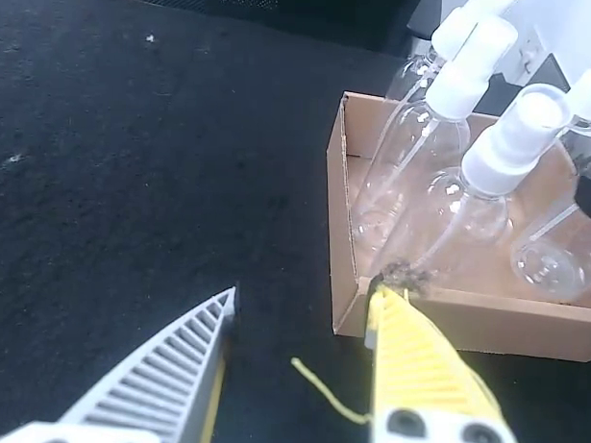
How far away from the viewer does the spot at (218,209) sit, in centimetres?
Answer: 28.0
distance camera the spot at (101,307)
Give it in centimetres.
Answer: 22.6
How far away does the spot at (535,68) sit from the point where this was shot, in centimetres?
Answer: 137.1
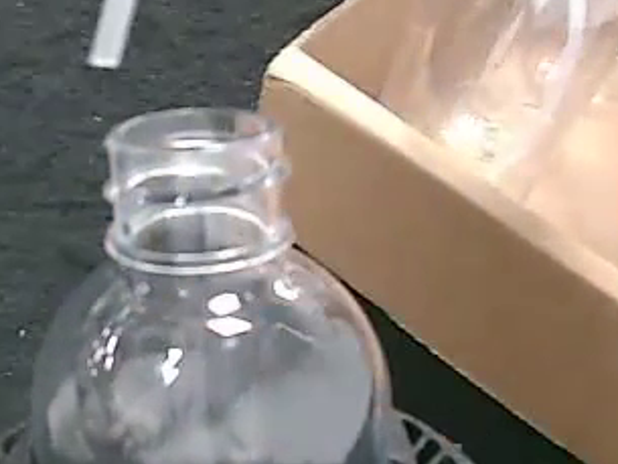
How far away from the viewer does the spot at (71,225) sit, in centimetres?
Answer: 23.0
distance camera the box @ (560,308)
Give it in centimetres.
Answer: 20.3
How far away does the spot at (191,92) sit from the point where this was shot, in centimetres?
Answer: 26.6
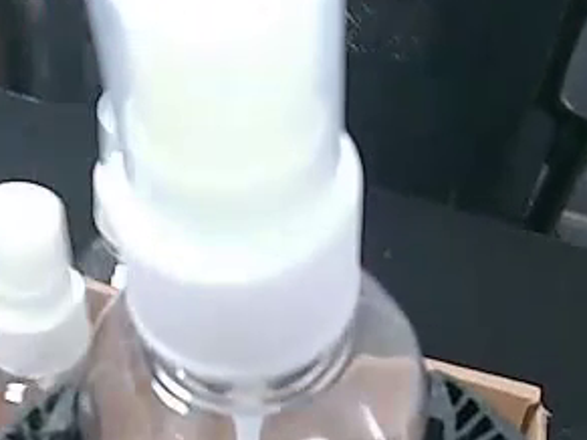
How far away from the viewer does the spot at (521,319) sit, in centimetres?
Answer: 35.3
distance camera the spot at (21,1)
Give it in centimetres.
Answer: 60.9
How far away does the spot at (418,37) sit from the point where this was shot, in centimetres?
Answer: 57.7
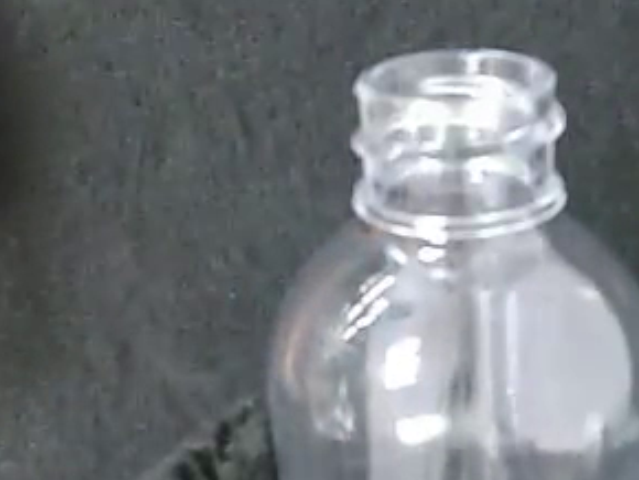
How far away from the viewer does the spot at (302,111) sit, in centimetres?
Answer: 20.4
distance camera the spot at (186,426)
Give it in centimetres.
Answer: 20.3
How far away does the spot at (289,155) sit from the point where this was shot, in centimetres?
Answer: 20.4
